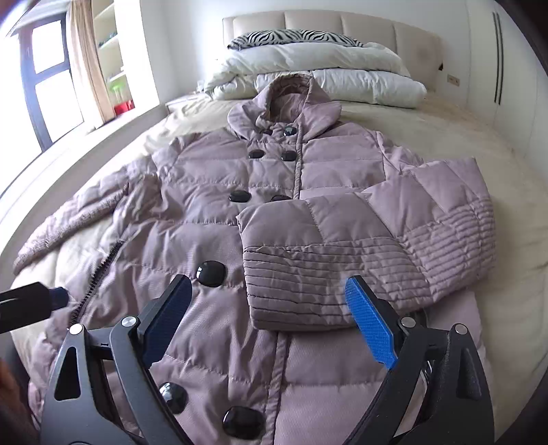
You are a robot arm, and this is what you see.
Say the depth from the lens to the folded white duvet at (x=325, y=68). About 25.7 in.
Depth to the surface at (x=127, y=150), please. About 19.9 in.
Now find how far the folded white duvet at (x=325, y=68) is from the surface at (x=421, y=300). About 33.7 in.
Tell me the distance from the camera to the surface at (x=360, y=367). About 4.1 in.
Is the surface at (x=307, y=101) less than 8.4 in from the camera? No.
